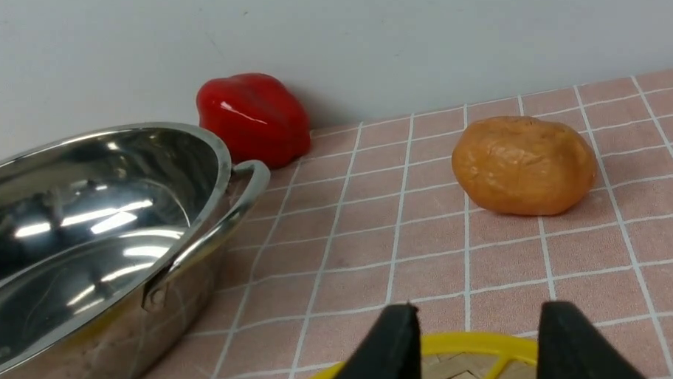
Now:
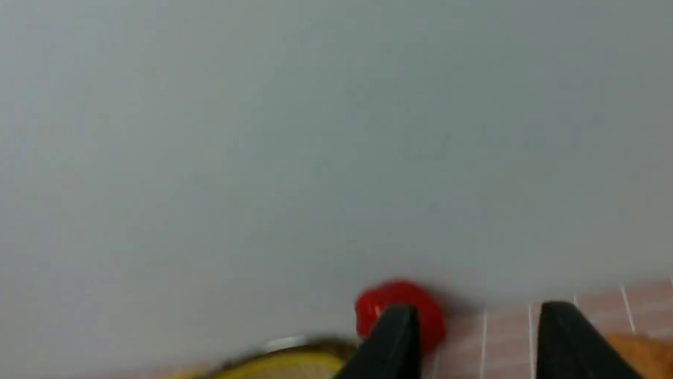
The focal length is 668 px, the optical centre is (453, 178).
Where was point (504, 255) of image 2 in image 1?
[381, 46]
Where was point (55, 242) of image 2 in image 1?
out of view
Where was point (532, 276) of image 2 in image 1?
[414, 76]
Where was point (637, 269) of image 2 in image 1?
[537, 73]
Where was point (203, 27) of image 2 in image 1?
out of view
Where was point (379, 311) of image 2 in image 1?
[223, 105]
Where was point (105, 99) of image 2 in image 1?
out of view
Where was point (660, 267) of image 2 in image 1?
[562, 72]
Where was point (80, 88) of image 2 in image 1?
out of view
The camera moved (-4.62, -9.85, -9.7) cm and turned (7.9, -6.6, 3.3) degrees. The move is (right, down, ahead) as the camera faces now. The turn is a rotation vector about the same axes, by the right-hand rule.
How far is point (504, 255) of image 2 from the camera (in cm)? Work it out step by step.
Match in image 1: (381, 46)
Lens distortion: small
With the camera's turn undone = (381, 46) rotated by (-7.9, 6.6, -3.3) degrees = (454, 142)
Shift in y = 142 - 255 = -113 px
Pixels from centre = 142 - 178 = -36 px
Depth = (focal length * move down - pixels from centre * move ahead) / shift = (668 * (-9.85) - (-36) * (-9.7)) / (-113) = (-6579.8 - 349.2) / (-113) = -6929 / (-113) = 61.3 cm
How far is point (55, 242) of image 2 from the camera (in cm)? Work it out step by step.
Match in image 1: out of view, so can't triangulate
Estimated depth: about 65.6 cm
